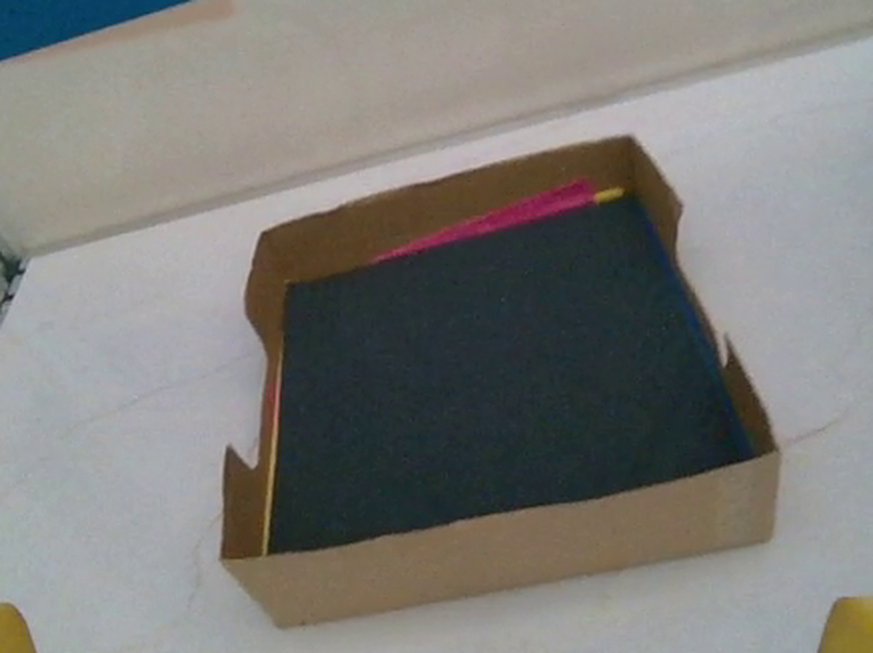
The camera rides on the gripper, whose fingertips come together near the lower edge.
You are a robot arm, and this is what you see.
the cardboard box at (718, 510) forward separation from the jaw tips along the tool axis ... 6.3 inches.
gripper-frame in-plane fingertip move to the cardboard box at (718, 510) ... 4.2 inches right; 4.0 inches down.
